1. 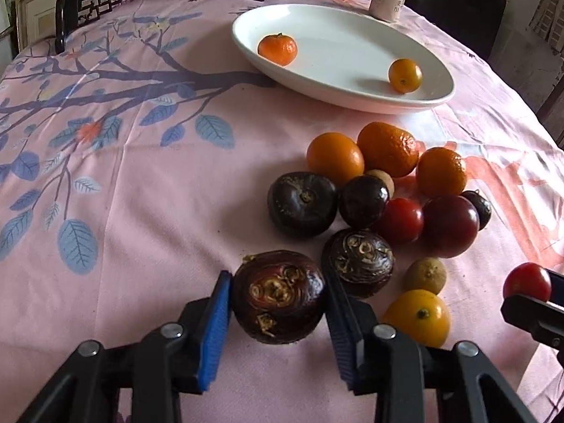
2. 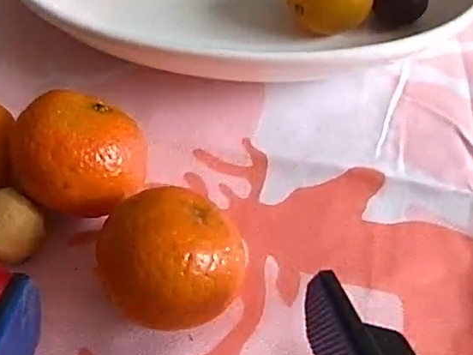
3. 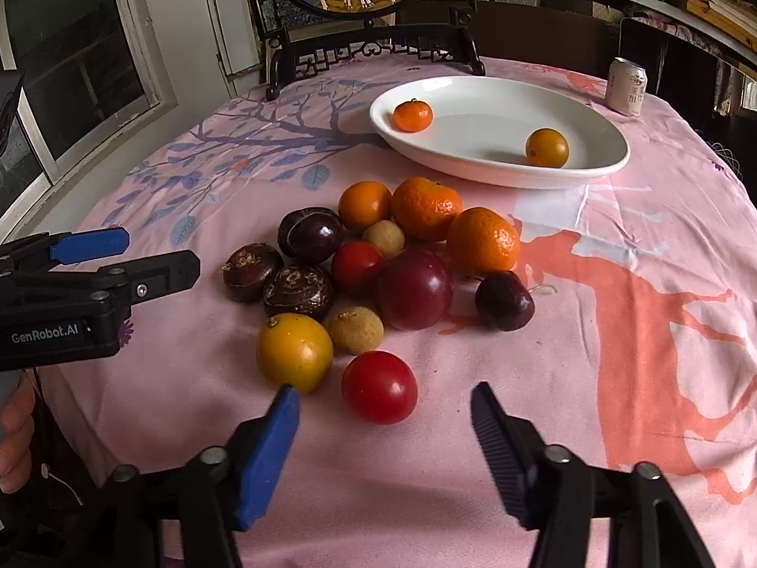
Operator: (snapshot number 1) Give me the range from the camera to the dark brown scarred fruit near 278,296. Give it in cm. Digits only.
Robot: 10.4
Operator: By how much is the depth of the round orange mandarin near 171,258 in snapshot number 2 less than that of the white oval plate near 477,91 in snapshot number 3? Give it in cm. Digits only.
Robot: 21.1
